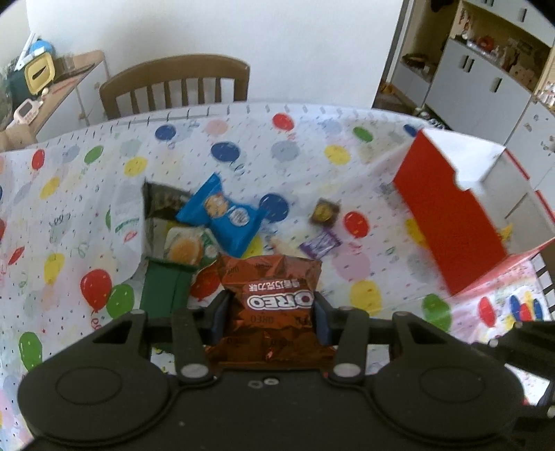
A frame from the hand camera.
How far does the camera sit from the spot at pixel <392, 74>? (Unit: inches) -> approx. 90.7 inches
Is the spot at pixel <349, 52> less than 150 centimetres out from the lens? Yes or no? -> yes
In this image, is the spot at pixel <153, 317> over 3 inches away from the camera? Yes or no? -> yes
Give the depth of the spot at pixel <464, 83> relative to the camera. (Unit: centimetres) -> approx. 143.4 centimetres
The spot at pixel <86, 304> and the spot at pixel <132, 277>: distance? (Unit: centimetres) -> approx. 6.4 centimetres
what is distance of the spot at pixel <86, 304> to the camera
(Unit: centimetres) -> approx. 21.8 centimetres
